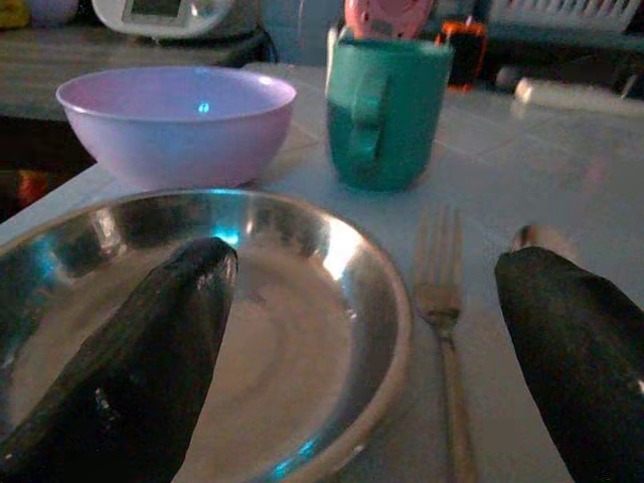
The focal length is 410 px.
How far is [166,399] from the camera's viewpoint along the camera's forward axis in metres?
0.06

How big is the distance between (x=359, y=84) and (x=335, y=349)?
0.482 feet

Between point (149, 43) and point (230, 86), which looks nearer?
point (230, 86)

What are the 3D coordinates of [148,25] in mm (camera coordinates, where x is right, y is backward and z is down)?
(-298, -682, -360)

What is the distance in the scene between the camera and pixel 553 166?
0.35 metres

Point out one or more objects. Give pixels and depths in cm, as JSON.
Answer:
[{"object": "fork", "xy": [439, 303], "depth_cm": 18.2}]

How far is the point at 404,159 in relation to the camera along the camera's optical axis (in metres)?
0.25

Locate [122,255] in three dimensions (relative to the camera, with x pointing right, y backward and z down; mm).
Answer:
(-90, -180, 8)

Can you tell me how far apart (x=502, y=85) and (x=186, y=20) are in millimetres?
516

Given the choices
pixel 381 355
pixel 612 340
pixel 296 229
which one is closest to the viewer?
pixel 612 340

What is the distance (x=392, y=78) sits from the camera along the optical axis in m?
0.22

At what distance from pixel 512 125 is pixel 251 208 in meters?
0.37

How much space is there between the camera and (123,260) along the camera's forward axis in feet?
0.59

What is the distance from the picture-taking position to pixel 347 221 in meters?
0.18

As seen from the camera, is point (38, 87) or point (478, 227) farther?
point (38, 87)

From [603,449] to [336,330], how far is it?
0.11 meters

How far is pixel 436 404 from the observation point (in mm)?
142

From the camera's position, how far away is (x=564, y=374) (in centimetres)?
7.2
